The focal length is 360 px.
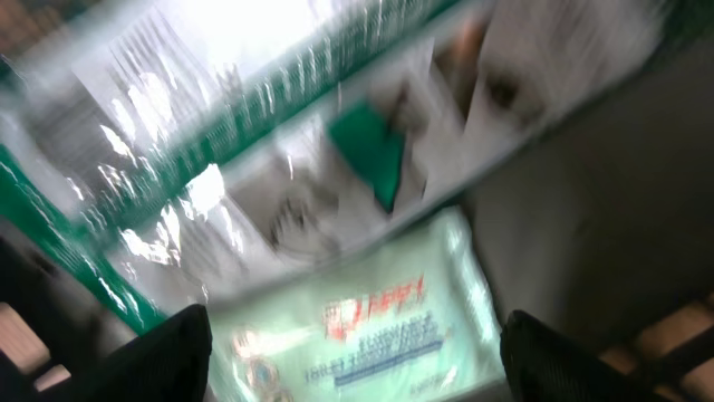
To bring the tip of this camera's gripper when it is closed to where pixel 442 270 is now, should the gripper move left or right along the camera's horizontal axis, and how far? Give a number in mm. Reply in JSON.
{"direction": "right", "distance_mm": 37}

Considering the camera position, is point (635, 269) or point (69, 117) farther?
point (635, 269)

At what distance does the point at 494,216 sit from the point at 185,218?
133 mm

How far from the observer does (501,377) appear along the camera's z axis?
0.165 meters

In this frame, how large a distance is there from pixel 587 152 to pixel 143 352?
0.174m

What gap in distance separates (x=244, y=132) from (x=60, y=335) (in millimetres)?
135

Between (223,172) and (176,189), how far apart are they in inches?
0.83

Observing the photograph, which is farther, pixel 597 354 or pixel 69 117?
pixel 597 354

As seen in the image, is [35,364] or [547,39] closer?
[547,39]

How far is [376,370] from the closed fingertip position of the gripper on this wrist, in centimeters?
7.6

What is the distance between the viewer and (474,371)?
0.539 feet

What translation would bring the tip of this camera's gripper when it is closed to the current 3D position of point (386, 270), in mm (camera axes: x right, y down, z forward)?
(12, -4, 58)

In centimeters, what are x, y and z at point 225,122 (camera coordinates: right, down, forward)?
(-5.1, -3.0, 13.7)

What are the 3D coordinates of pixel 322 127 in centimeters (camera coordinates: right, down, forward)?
(-1.4, -2.8, 13.9)

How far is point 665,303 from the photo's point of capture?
0.542 feet

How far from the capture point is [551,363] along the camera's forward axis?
2.81 inches

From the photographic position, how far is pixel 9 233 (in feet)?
0.515

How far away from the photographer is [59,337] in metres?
0.169

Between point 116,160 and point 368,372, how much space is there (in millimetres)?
137

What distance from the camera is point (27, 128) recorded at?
0.138m

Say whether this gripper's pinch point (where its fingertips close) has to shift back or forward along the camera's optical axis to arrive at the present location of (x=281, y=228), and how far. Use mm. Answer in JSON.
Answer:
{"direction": "forward", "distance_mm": 54}

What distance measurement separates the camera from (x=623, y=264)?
0.166 meters

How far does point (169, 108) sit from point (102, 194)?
48 millimetres

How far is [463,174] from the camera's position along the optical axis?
0.152 metres

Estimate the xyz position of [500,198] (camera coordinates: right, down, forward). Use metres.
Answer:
(0.062, -0.001, 0.160)
